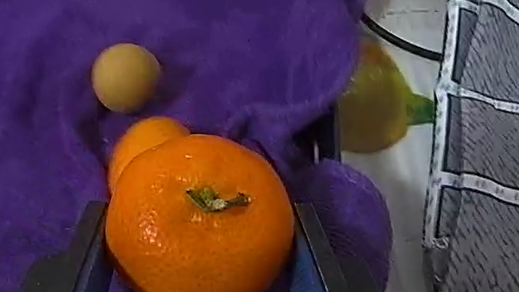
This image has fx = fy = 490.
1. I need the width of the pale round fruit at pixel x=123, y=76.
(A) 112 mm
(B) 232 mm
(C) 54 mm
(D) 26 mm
(D)
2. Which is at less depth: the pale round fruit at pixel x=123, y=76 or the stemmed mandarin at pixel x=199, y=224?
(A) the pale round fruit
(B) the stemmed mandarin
(B)
